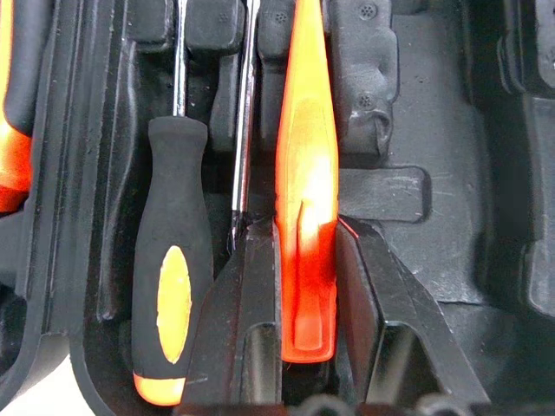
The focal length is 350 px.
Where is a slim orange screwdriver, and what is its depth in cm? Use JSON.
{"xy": [305, 199], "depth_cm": 8.9}
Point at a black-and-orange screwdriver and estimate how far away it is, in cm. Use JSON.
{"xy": [172, 302], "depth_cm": 9.6}
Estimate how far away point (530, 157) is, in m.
0.104
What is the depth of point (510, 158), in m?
0.109
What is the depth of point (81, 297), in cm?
9.5
